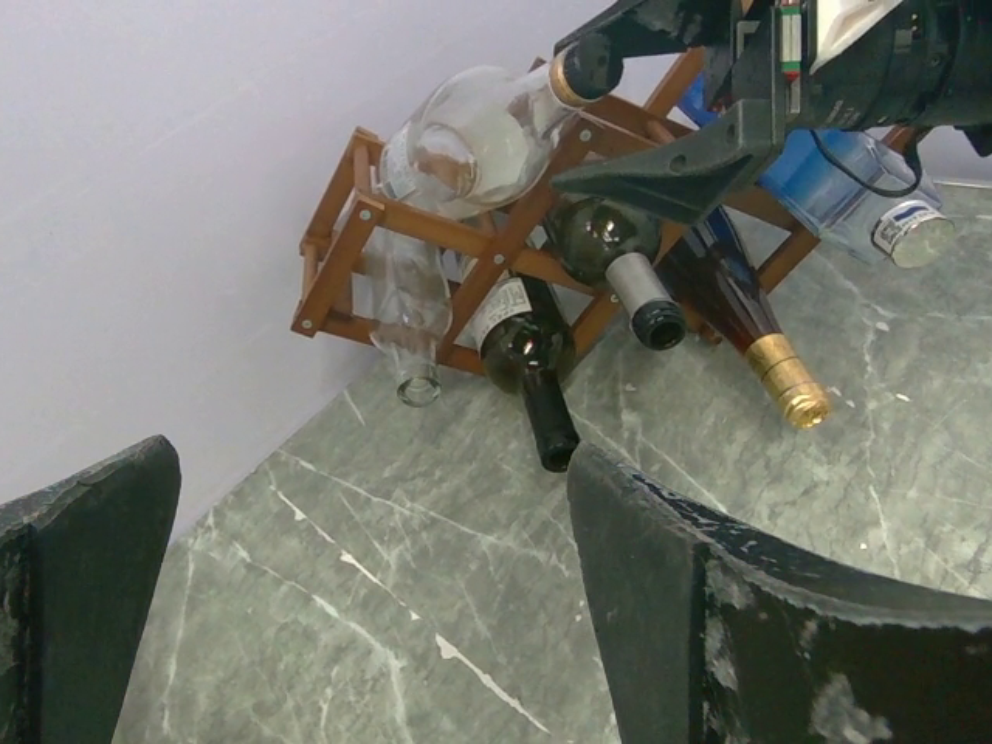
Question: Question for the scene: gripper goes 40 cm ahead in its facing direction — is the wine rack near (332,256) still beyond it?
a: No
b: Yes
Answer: a

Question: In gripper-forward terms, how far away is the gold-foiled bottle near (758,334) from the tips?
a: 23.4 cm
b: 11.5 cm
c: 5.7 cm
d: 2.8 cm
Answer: a

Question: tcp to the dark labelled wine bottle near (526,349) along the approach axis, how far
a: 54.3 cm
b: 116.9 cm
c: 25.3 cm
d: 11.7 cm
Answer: c

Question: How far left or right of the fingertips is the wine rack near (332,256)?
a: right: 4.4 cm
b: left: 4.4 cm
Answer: b

